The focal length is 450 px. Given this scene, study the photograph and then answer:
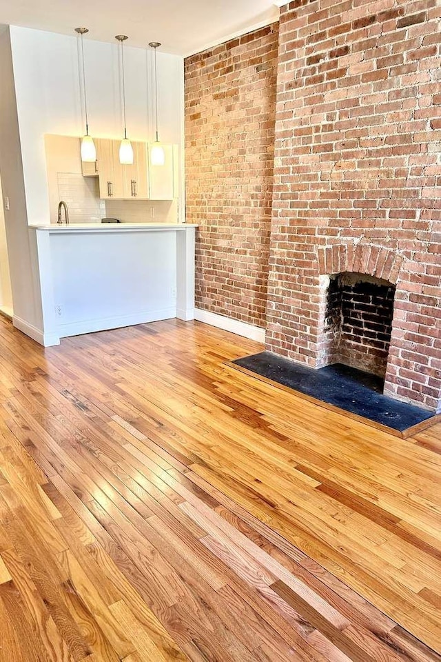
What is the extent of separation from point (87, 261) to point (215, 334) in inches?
57.4

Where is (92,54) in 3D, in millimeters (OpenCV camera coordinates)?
(-1218, -2636, 4332)

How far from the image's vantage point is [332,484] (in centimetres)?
221

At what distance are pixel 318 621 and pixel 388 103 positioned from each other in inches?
113

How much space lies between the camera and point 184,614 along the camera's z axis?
1.50 m

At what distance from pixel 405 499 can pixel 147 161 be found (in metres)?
4.15

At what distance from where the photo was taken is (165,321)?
5.12 m

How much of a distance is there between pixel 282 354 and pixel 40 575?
2.71 metres

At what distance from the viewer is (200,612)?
1504 mm

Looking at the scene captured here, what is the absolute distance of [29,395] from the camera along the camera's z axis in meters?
3.12

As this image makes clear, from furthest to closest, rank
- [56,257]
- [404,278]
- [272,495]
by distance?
1. [56,257]
2. [404,278]
3. [272,495]

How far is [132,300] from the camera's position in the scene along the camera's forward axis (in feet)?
16.0

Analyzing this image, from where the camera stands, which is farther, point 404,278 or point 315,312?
point 315,312

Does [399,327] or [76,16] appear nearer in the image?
[399,327]

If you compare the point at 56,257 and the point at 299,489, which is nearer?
the point at 299,489

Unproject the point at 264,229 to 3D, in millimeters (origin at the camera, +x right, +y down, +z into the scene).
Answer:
(405, -934, 4207)

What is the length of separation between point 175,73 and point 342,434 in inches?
165

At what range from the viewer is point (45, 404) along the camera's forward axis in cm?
299

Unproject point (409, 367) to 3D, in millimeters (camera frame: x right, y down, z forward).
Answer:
(1259, 241, 3025)

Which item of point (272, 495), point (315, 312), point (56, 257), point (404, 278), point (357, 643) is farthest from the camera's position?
point (56, 257)

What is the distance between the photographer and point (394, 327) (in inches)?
121

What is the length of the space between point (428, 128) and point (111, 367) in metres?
2.76

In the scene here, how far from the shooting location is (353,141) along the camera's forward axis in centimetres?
312
